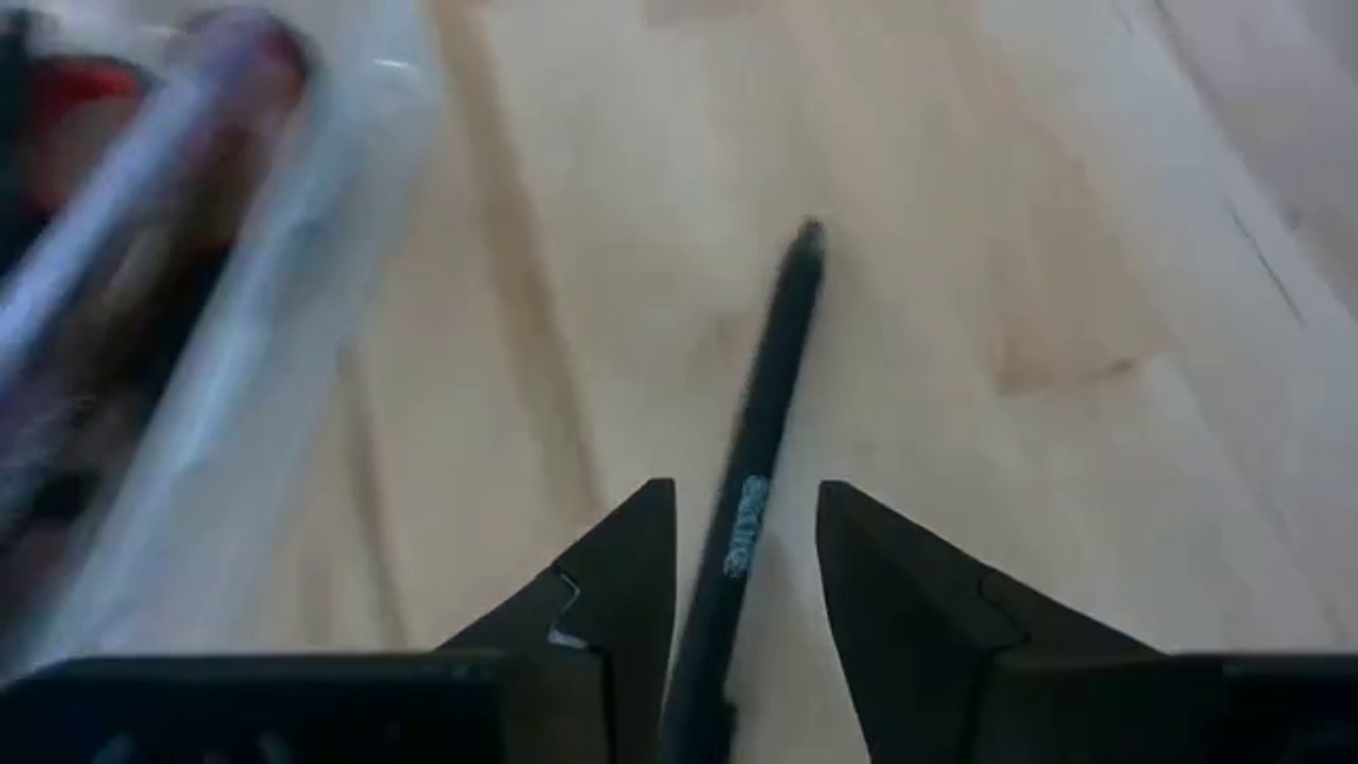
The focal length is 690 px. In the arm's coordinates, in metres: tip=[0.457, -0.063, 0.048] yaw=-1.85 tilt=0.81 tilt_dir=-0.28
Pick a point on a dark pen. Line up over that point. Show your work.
Dark pen: pixel (775, 363)
Spot straight below the gripper: (736, 553)
Error right in the picture ≈ 0.010 m
Error up in the picture ≈ 0.039 m
Picture right, in the arm's axes = (cos(yaw), sin(yaw)) = (cos(-1.85), sin(-1.85)) = (-0.276, -0.961)
Picture up, in the arm's axes = (-sin(yaw), cos(yaw)) = (0.961, -0.276)
Move = error right * picture right + error up * picture up = 0.010 * (-0.276, -0.961) + 0.039 * (0.961, -0.276) = (0.035, -0.020) m
New position = tip + move = (0.457, -0.063) + (0.035, -0.020) = (0.492, -0.083) m
Length of the move = sqrt(0.035^2 + (-0.020)^2) = 0.040 m
Lined up already (within 0.02 m)? 0.040 >= 0.02, so no
